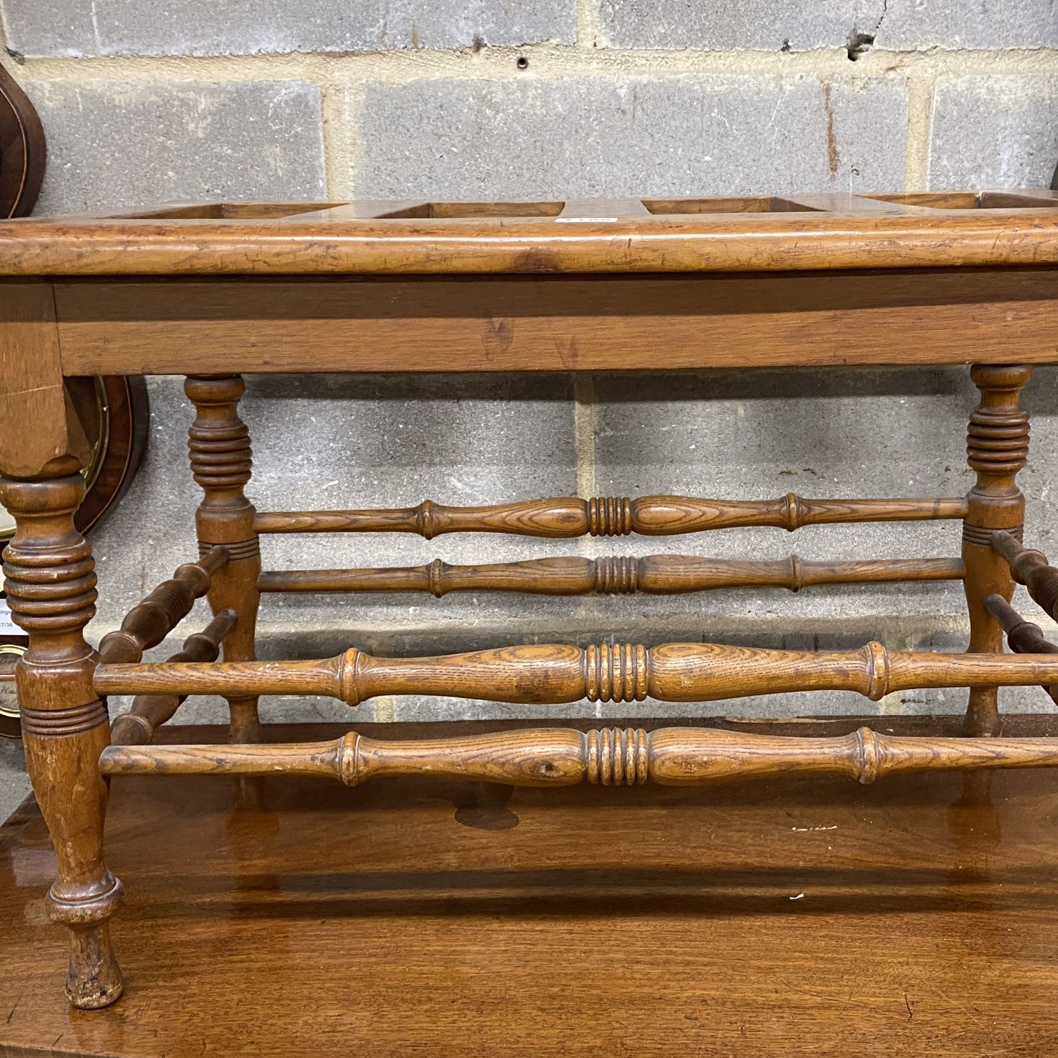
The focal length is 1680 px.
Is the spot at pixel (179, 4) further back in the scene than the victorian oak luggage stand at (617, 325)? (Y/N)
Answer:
Y
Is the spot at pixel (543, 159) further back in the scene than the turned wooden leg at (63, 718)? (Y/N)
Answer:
Y
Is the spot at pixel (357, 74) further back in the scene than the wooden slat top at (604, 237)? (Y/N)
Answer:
Y
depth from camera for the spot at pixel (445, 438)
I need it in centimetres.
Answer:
about 130.2 centimetres
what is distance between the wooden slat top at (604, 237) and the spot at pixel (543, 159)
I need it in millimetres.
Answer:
about 452 millimetres
